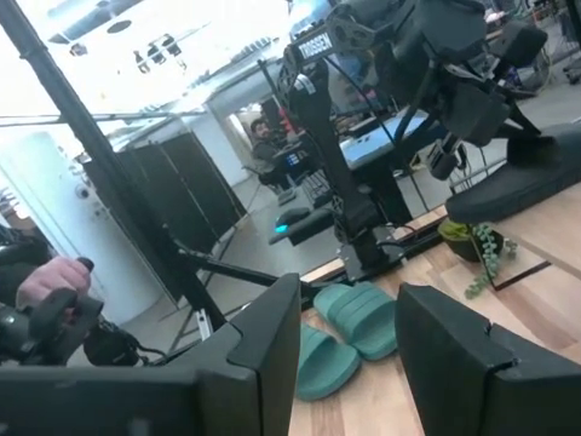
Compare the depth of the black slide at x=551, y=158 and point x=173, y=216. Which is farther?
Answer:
point x=173, y=216
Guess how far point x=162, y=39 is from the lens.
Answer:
4.45 m
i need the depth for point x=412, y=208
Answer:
1.23 m
